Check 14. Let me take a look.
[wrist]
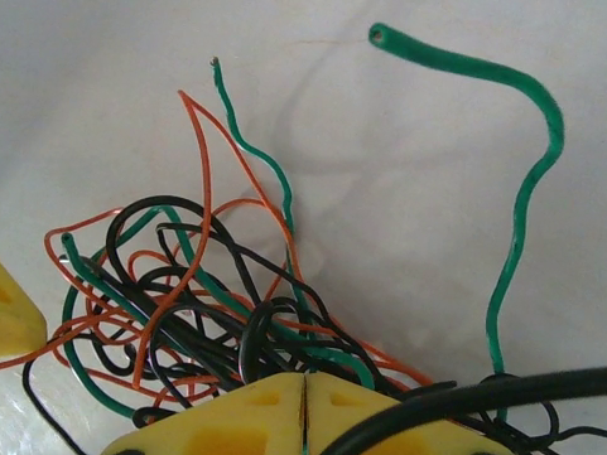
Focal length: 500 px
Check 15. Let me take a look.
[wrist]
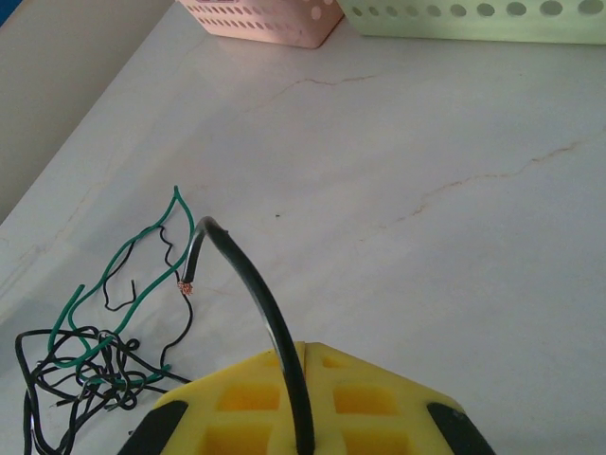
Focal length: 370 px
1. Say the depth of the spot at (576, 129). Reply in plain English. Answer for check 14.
The estimated depth of the spot at (576, 129) from the camera is 13 cm.
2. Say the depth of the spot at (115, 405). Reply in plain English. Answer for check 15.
Measured from the camera, the spot at (115, 405) is 23 cm away.
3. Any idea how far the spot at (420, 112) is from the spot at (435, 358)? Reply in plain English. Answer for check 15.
In the real scene, the spot at (420, 112) and the spot at (435, 358) are separated by 13 cm, point to point.
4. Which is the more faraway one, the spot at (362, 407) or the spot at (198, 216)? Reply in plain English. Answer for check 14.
Out of the spot at (362, 407) and the spot at (198, 216), the one further from the camera is the spot at (198, 216).
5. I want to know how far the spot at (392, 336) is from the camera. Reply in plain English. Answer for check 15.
Seen from the camera, the spot at (392, 336) lies at a depth of 16 cm.
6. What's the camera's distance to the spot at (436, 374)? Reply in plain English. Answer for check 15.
From where the picture was taken, the spot at (436, 374) is about 14 cm away.
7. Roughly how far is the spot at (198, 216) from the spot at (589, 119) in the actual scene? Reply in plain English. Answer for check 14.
A straight line from the spot at (198, 216) to the spot at (589, 119) would be 13 cm long.
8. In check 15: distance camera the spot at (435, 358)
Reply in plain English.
The spot at (435, 358) appears at a camera distance of 14 cm.
